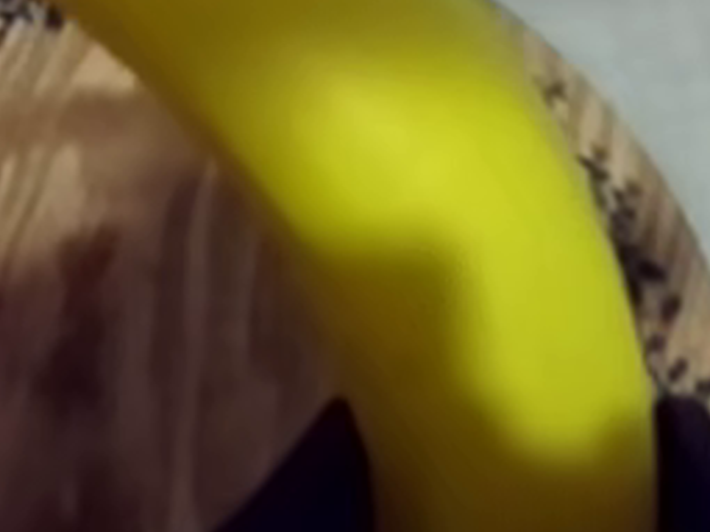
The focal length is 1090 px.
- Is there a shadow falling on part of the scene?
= Yes, part of the scene is in shadow.
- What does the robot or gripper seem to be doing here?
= It seems to be picking up or placing a banana.
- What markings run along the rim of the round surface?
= Small dark specks or printed marks
- Say the depth of pixel (x=611, y=232). (Unit: centimeters) Just the number.
= 24.7
